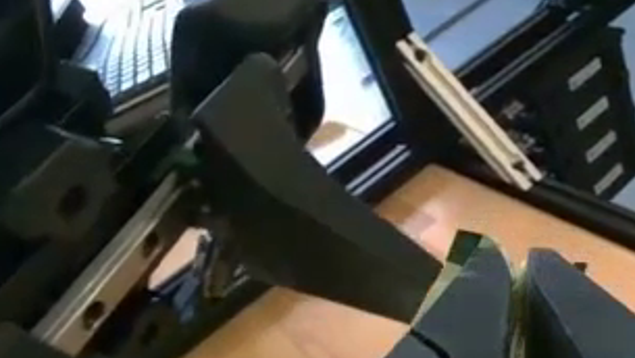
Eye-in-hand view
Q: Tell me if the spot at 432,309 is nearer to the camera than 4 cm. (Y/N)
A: N.
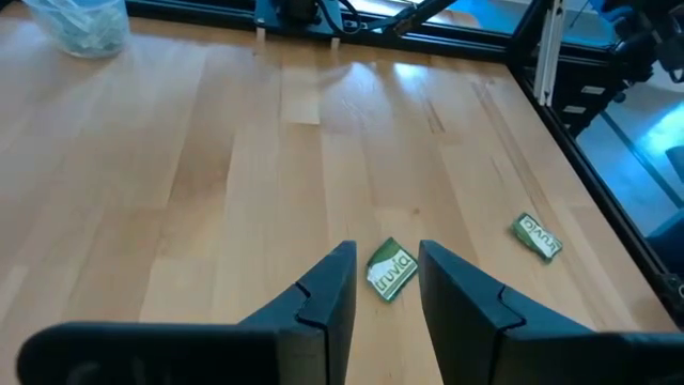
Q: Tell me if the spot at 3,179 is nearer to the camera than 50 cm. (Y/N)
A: Y.
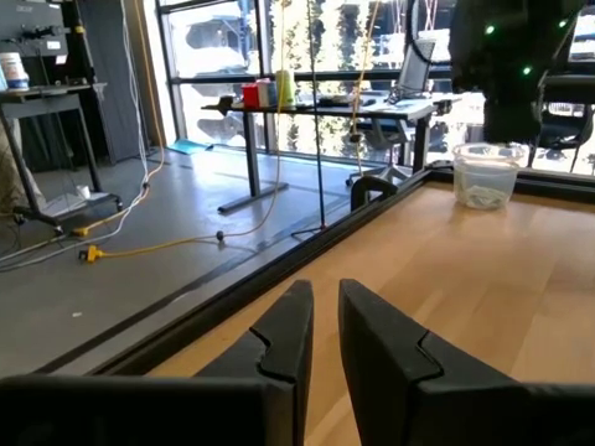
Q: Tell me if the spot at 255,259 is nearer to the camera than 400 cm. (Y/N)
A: Y.
